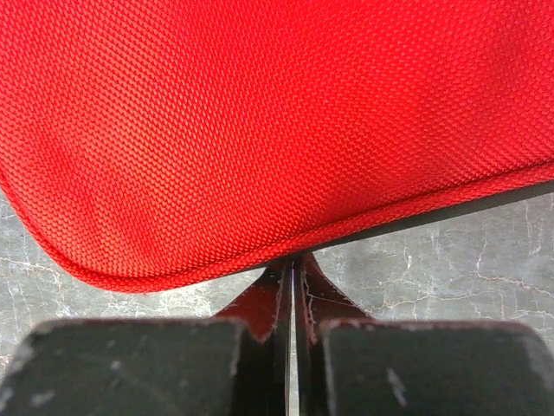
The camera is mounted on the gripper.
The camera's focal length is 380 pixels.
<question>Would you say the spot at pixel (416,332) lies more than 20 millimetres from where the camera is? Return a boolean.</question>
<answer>True</answer>
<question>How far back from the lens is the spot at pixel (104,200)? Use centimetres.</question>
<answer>12.5 centimetres.</answer>
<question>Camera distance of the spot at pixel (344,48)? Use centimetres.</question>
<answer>10.8 centimetres.</answer>
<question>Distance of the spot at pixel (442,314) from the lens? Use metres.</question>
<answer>0.201 metres.</answer>
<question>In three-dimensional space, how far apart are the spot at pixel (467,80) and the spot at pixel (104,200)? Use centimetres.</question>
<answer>11.8 centimetres.</answer>
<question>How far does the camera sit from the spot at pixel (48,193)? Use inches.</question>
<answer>4.8 inches.</answer>
